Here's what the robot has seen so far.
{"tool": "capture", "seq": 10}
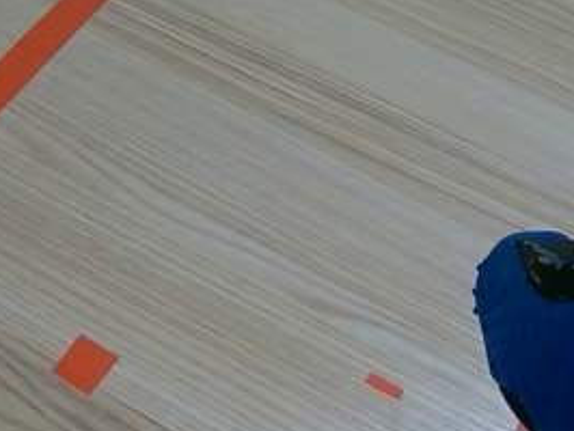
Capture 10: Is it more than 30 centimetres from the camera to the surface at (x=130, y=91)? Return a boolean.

true

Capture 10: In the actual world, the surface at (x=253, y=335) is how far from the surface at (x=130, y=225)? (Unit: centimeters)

7.3 centimetres

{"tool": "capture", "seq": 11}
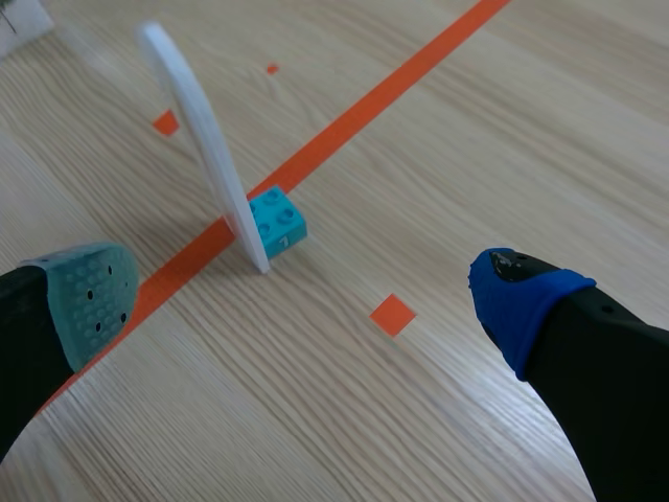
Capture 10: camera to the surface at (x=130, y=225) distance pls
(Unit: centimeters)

36.6 centimetres

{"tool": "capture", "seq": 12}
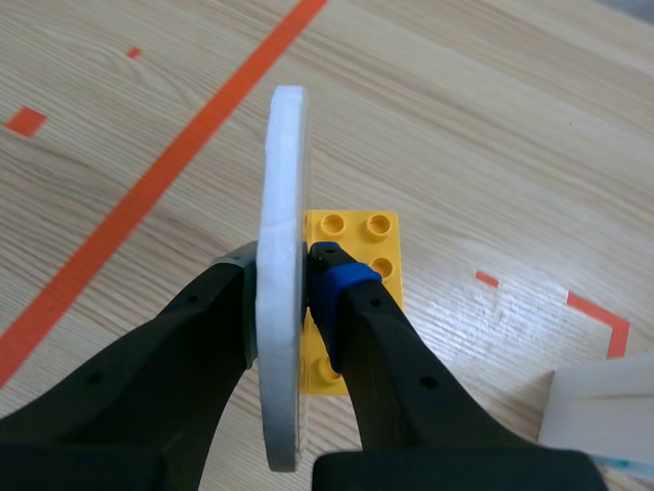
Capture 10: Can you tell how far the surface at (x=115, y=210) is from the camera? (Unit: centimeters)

36.8 centimetres

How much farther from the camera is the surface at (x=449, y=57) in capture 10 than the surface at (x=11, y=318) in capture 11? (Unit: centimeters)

37.2 centimetres

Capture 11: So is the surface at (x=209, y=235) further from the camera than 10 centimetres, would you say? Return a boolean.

true

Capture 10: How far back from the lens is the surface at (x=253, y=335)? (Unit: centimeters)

34.9 centimetres

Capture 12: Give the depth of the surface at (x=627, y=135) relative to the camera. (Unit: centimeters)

32.4 centimetres

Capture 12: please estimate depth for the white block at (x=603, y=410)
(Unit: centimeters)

19.0 centimetres

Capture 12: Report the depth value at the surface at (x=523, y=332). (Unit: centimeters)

25.0 centimetres

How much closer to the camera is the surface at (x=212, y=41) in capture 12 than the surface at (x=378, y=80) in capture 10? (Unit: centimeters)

11.7 centimetres

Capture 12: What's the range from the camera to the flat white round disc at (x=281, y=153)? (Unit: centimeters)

8.6 centimetres

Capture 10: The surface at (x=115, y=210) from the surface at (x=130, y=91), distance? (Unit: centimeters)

6.7 centimetres

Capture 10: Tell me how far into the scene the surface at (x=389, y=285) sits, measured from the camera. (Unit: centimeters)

37.1 centimetres

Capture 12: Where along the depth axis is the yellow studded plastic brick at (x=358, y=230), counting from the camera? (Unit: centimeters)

16.9 centimetres

